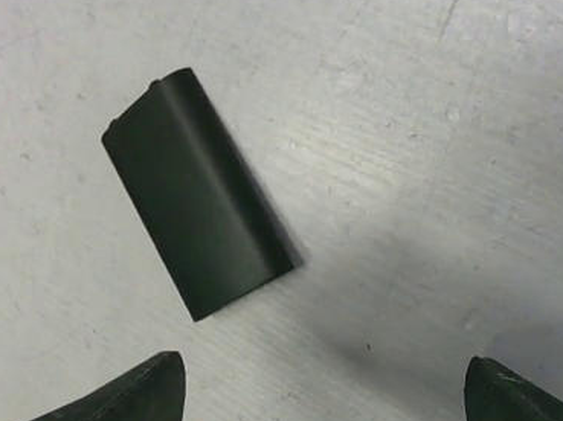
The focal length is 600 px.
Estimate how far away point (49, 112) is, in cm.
18.7
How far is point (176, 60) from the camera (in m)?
0.161
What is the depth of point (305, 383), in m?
0.180
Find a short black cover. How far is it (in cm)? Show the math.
Location: (212, 228)
Endpoints: (141, 96), (247, 292)
Apparent size = sqrt((247 - 141)**2 + (292 - 96)**2) = 223 px
Physical size ~ 6.1 cm
Distance from the camera = focal length * physical size / apparent size = 600 * 6.1 / 223 = 16.4 cm
